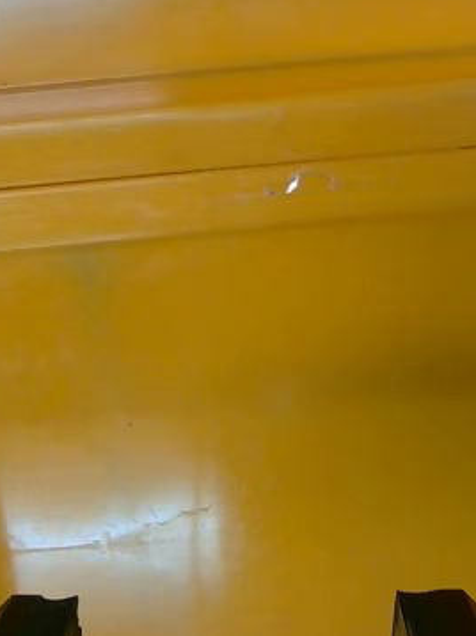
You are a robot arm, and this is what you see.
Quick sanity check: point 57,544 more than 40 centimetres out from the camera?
No
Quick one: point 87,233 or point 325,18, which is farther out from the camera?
point 325,18
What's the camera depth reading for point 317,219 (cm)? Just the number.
17
